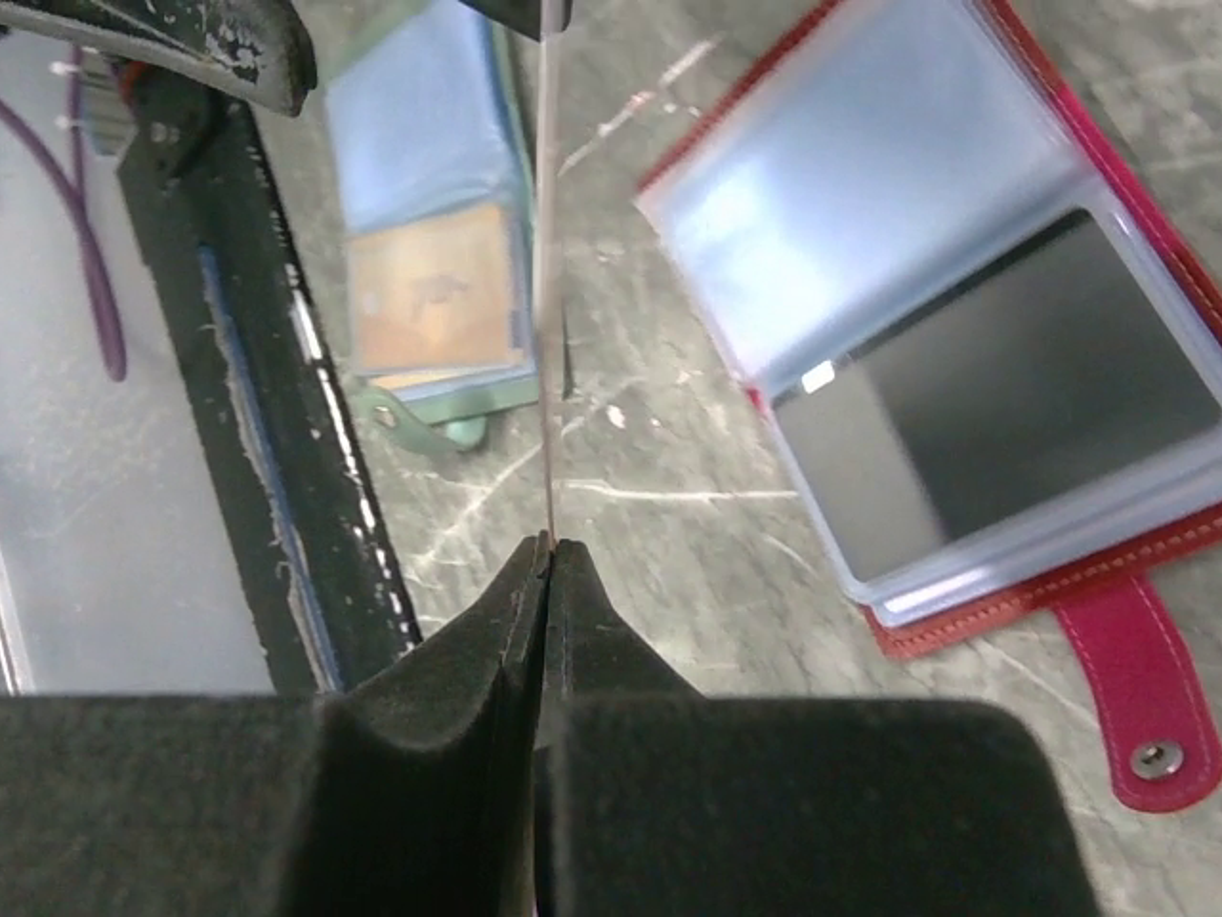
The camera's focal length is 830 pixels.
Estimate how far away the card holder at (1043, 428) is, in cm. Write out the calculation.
Real size ≈ 17.7 cm
Edge pixels: (758, 63), (1191, 664)
Size in pixels = √((1191 − 758)² + (664 − 63)²) = 741 px
Distance = focal length × real size ÷ size in pixels = 830 × 17.7 ÷ 741 = 19.8 cm
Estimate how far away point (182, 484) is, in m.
0.466
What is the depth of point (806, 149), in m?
0.211
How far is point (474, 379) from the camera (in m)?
0.304
